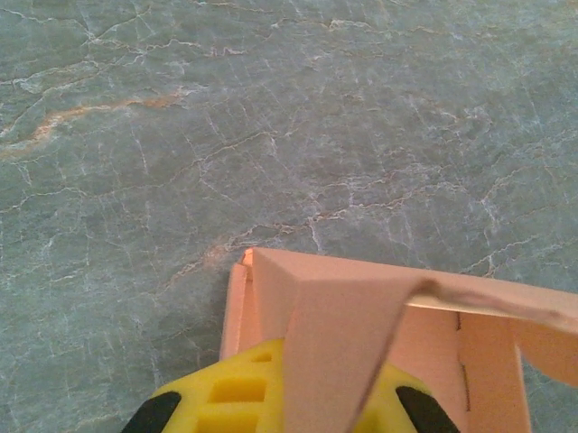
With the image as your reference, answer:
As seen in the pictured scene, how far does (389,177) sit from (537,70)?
231mm

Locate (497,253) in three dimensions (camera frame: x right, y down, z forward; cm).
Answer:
(15.7, 2.6, 26.0)

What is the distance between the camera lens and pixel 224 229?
0.667 feet

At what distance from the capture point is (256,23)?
0.256 meters

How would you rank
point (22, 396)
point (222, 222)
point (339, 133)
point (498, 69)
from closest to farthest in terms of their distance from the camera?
point (22, 396)
point (222, 222)
point (339, 133)
point (498, 69)

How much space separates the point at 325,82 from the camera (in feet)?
0.849

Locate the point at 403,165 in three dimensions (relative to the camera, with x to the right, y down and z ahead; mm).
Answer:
(86, -38, 258)

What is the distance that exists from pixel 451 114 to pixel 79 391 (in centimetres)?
31.1

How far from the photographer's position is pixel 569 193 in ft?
1.003

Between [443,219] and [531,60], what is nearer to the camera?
[443,219]

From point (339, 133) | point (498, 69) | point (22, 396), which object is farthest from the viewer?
point (498, 69)

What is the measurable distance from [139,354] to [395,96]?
0.248m

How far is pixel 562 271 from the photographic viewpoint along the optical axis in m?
0.275

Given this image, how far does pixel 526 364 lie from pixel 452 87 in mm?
221

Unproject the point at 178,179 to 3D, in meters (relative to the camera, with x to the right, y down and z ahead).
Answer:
(-0.061, -0.022, 0.204)

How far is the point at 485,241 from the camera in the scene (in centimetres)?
26.0

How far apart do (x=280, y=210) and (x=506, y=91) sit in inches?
10.05

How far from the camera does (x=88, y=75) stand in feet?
0.675

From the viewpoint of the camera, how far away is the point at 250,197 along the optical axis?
214 mm

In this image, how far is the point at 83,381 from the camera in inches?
6.36

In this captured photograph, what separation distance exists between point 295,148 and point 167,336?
0.136 m

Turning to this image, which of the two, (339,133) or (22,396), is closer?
(22,396)

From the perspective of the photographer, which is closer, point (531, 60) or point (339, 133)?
point (339, 133)
